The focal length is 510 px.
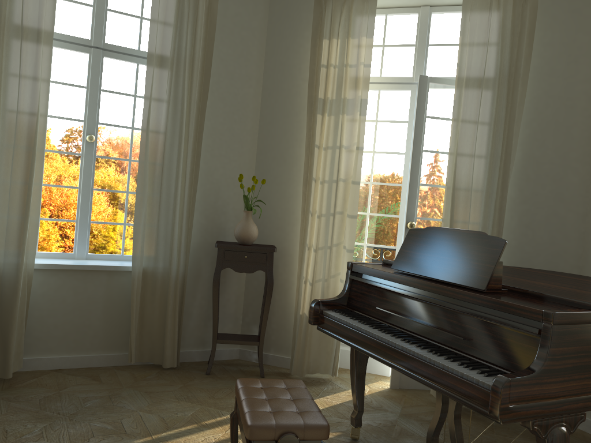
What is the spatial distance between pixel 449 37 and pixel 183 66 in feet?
7.73

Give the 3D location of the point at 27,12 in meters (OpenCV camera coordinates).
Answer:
(-1.97, -1.54, 3.77)

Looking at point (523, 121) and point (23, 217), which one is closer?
point (23, 217)

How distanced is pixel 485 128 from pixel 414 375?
2.39 metres

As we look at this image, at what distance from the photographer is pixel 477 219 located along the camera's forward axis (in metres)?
4.06

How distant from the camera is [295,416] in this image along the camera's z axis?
2243 mm

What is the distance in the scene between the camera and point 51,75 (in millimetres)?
4297

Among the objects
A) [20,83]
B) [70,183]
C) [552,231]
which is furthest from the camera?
[70,183]

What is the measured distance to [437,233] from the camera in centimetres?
284

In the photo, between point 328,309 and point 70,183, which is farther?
point 70,183

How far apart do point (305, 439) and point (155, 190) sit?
2.71 m

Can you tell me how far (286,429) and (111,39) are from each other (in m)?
3.75

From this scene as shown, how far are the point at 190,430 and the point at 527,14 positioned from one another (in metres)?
3.86

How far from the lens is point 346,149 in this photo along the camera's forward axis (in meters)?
4.37

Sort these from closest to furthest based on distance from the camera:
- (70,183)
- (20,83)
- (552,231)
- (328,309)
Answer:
1. (328,309)
2. (20,83)
3. (552,231)
4. (70,183)

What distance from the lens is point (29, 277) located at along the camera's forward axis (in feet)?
12.8

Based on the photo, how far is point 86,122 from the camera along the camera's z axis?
4.42 meters

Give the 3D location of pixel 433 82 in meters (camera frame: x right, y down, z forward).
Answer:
(1.17, -1.18, 4.36)

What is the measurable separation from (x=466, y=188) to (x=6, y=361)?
371 centimetres

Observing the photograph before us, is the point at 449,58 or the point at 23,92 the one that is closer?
the point at 23,92

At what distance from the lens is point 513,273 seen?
326cm

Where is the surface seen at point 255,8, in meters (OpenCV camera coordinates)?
(-0.37, -1.96, 4.73)

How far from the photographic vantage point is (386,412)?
12.6 feet
